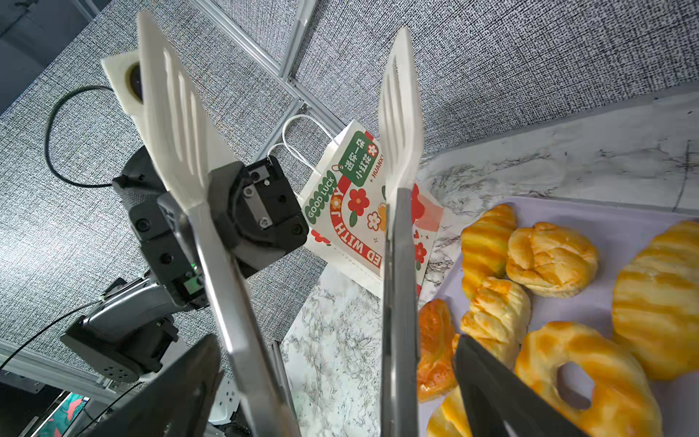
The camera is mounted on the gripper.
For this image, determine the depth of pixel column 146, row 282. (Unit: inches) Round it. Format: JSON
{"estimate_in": 12}

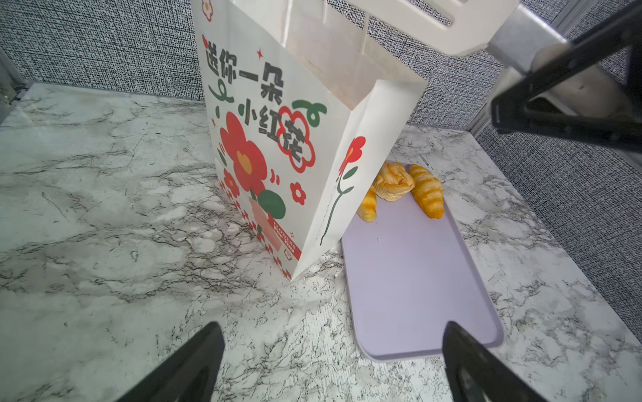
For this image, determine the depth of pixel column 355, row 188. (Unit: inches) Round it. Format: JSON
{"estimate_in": 10}

